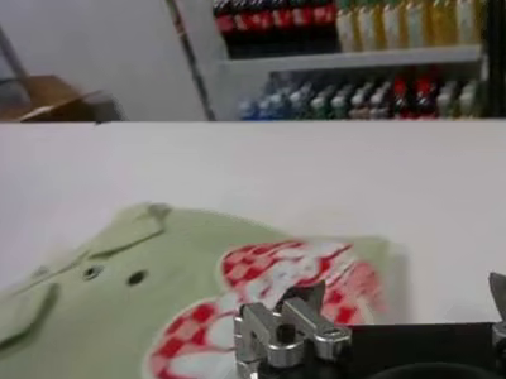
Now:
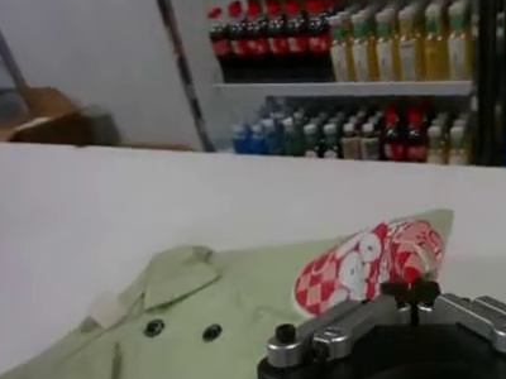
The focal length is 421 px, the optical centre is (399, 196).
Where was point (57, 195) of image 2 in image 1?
[86, 167]
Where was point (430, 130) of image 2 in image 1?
[439, 98]
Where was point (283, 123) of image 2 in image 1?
[291, 98]
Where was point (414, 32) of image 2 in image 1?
out of view
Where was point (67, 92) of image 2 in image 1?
[68, 80]
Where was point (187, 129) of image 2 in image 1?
[194, 110]
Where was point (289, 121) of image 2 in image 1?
[296, 96]
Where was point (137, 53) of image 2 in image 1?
[136, 36]
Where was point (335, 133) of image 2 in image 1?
[344, 105]
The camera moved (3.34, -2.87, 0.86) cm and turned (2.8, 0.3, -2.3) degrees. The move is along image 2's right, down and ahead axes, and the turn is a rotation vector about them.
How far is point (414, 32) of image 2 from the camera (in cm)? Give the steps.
In image 1: out of view, so can't triangulate
Depth by eye: about 121.1 cm
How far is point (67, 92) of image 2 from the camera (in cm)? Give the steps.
In image 1: (68, 80)
Lens distortion: small
Without the rotation = (68, 80) rotated by (-2.8, -0.3, 2.3) degrees = (73, 88)
Shift in x = 73 - 67 = 6 px, too small to triangulate
Depth by eye: about 244.5 cm
